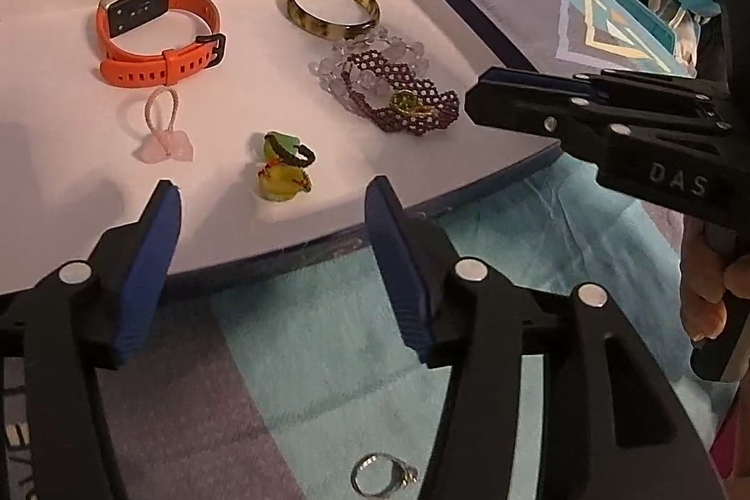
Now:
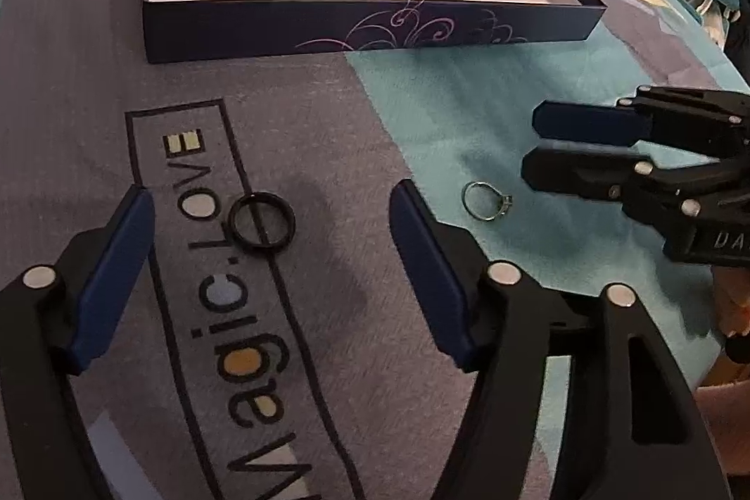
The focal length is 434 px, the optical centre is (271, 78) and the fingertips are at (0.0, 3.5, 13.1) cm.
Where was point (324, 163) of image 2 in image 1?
[174, 461]
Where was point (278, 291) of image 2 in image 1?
out of view
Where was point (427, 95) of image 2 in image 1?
[319, 341]
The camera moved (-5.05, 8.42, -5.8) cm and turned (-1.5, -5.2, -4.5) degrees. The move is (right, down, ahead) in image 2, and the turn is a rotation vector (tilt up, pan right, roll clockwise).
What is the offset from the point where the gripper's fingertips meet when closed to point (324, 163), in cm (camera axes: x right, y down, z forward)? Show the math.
Same point in image 1: (174, 461)
Lens distortion: too large to triangulate
Estimated depth ≈ 15.8 cm
Right of the camera = (x - centre x) · depth / focal length = (324 - 271) · 15.8 / 434 = 1.9 cm
Down from the camera = (y - centre y) · depth / focal length = (163 - 78) · 15.8 / 434 = 3.1 cm
Offset = (right, down, depth) - fingertips = (1.9, 3.1, 15.8) - (0.0, 3.5, 13.1) = (1.9, -0.4, 2.7) cm
Is that point where the fingertips would close? no
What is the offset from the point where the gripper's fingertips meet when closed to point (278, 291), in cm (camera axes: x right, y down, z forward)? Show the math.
Same point in image 1: out of view, so can't triangulate
Estimated depth ≈ 12.1 cm
Right of the camera ≈ 0.2 cm
Down from the camera ≈ 6.5 cm
Offset = (right, down, depth) - fingertips = (0.2, 6.5, 12.1) - (0.0, 3.5, 13.1) = (0.2, 3.0, -1.0) cm
Is that point where the fingertips would close? no
